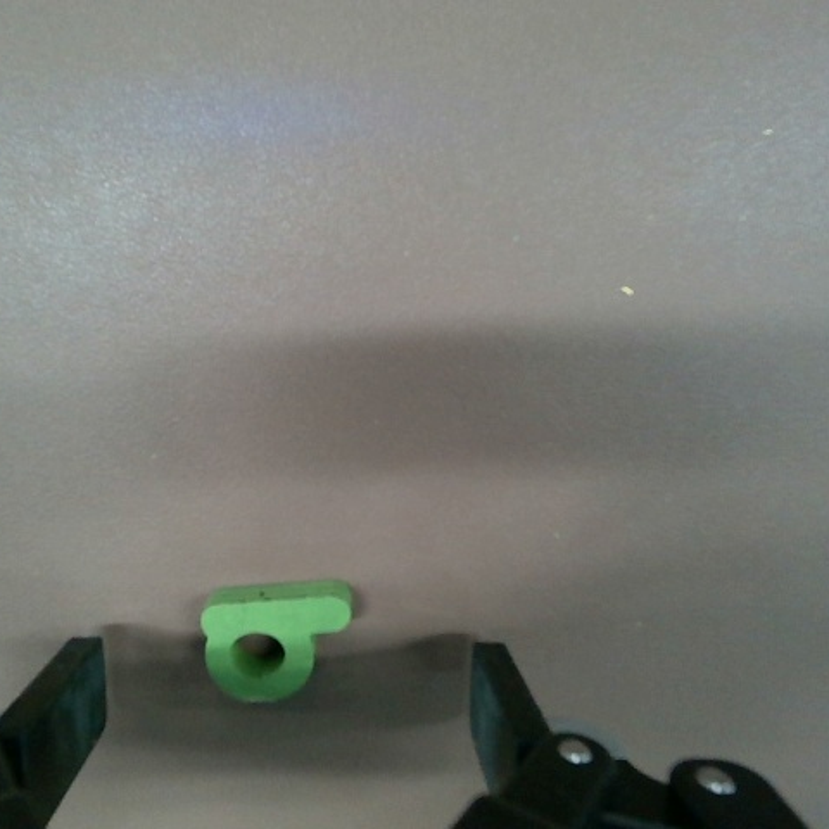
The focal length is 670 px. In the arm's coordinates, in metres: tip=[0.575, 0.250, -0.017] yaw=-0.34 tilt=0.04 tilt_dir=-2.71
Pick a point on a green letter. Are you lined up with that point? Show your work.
Green letter: at (268, 634)
Spot straight below the gripper: (293, 660)
Gap right in the picture ≈ -0.004 m
Gap up in the picture ≈ 0.012 m
Picture right, in the arm's axes = (cos(yaw), sin(yaw)) = (cos(-0.34), sin(-0.34)) = (0.943, -0.333)
Picture up, in the arm's axes = (-sin(yaw), cos(yaw)) = (0.333, 0.943)
Move = gap right × picture right + gap up × picture up = -0.004 × (0.943, -0.333) + 0.012 × (0.333, 0.943) = (0.000, 0.013) m
Target = tip + move = (0.575, 0.250) + (0.000, 0.013) = (0.575, 0.263) m
Length of the move = √(0.000² + 0.013²) = 0.013 m
Lined up (within 0.02 m)? 0.013 < 0.02, so yes
